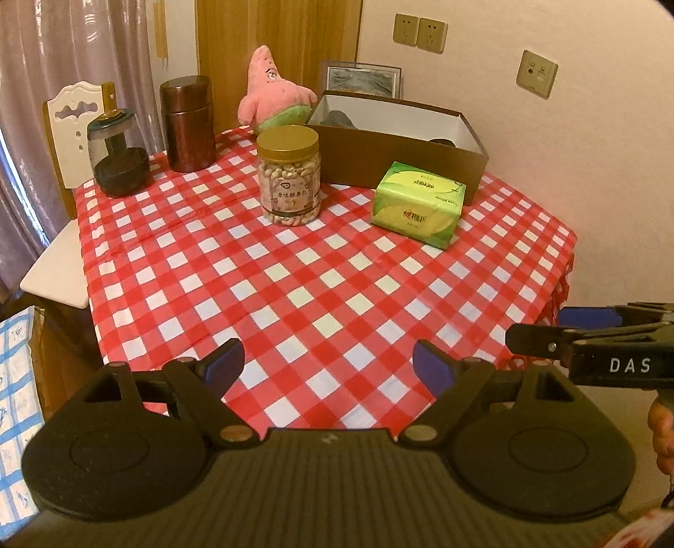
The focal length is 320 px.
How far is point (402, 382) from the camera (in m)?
0.33
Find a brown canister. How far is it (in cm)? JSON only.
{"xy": [188, 124], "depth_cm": 53.5}
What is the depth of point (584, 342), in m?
0.12
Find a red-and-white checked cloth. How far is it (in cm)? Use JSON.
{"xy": [320, 278], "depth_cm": 43.2}
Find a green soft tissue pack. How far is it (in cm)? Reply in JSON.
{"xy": [419, 203], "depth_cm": 44.4}
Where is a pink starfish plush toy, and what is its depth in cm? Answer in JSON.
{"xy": [273, 95], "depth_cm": 63.3}
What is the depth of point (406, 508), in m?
0.04
